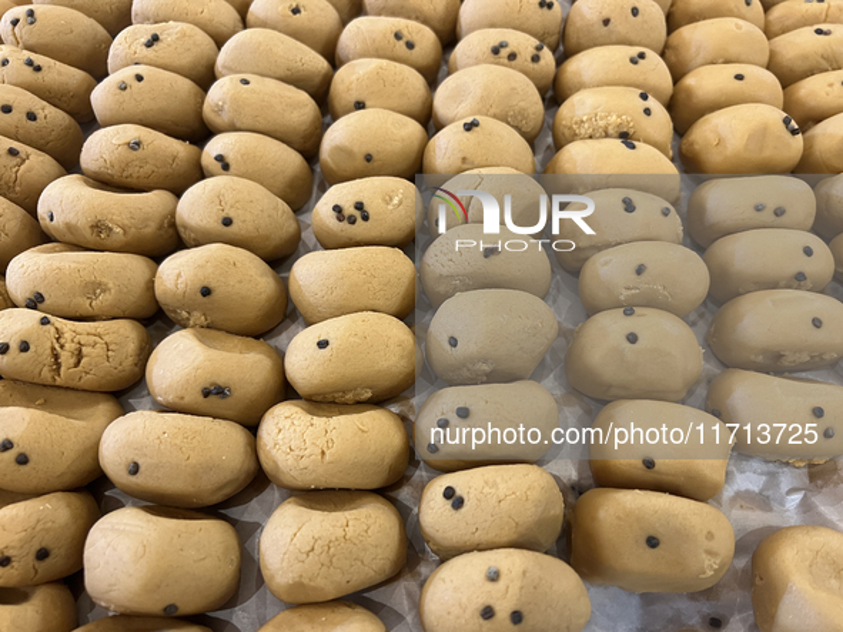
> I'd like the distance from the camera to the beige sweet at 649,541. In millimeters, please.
266 millimeters
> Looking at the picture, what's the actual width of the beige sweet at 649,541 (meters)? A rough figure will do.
0.04 meters
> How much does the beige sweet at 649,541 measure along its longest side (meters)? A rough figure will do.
0.06 meters
